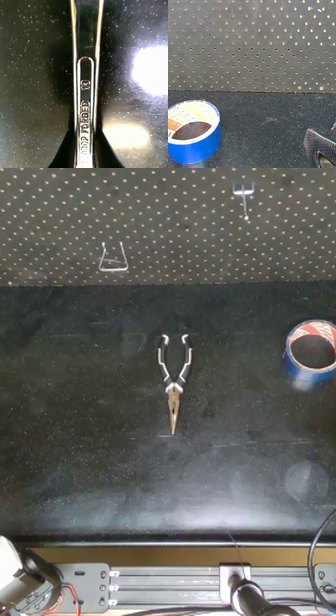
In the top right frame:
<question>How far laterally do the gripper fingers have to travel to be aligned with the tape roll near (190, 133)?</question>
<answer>left 3.1 inches</answer>
